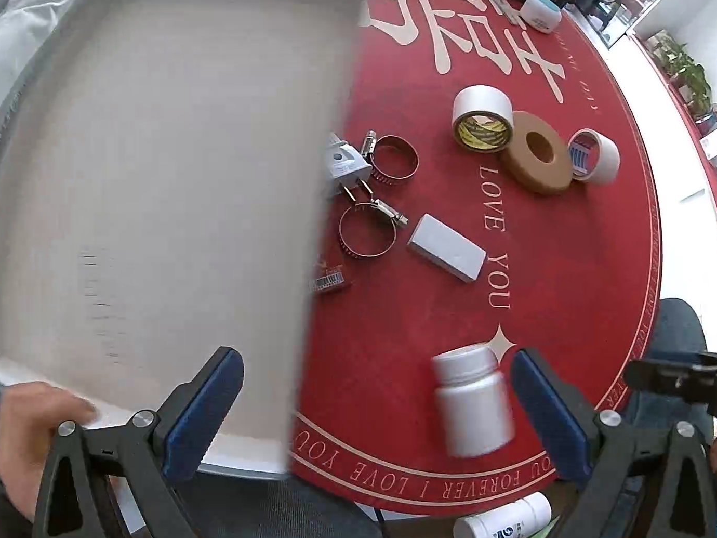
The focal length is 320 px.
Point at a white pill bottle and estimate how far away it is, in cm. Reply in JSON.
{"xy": [471, 404], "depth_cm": 16.7}
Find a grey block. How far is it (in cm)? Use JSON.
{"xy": [447, 248], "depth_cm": 20.5}
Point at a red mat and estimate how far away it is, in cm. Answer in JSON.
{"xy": [566, 269], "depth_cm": 23.6}
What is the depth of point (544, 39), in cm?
35.6
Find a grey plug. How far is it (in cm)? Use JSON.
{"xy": [344, 162], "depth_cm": 19.6}
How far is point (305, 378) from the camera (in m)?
0.173
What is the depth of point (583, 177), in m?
0.246
